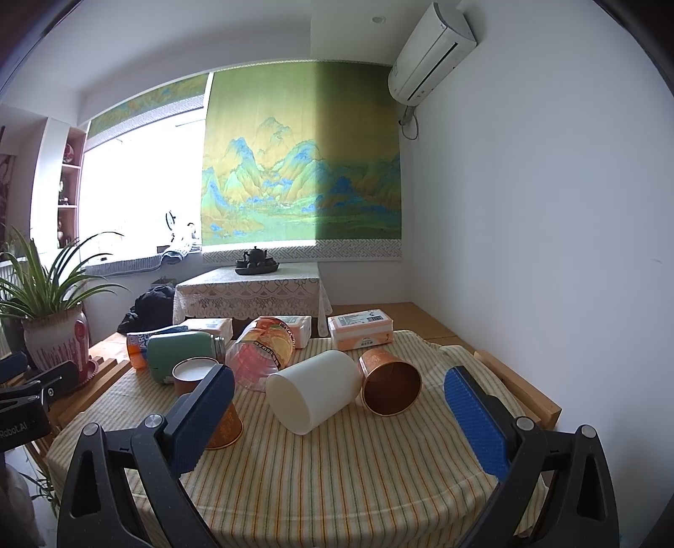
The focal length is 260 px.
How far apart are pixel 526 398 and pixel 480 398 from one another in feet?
1.210

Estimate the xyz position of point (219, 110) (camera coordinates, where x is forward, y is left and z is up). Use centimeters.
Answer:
(148.2, 91.1, 139.3)

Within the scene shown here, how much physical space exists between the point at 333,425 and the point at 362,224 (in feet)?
5.497

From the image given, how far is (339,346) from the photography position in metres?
0.468

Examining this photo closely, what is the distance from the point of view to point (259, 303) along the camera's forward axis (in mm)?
1144

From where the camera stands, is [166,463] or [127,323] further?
[127,323]

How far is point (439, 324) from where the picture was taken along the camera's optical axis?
149.4cm

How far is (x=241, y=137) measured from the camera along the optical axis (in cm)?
156.6

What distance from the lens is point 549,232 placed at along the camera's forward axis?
64.4 cm

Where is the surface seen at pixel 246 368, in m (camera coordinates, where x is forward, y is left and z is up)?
(0.331, 0.126, -0.104)

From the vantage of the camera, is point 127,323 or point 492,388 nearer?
point 492,388

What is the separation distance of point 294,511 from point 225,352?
0.262 metres

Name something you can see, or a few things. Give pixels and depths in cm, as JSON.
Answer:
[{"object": "small orange paper cup", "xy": [390, 384], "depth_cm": 31.1}, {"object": "white paper cup", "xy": [313, 396], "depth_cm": 24.3}, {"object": "striped cloth table", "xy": [379, 476], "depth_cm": 19.7}]

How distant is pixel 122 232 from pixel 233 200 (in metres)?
1.772

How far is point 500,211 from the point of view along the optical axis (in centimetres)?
89.4

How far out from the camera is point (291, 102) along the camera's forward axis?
153.4 cm

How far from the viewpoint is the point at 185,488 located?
15.8 centimetres

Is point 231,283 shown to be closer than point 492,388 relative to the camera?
No
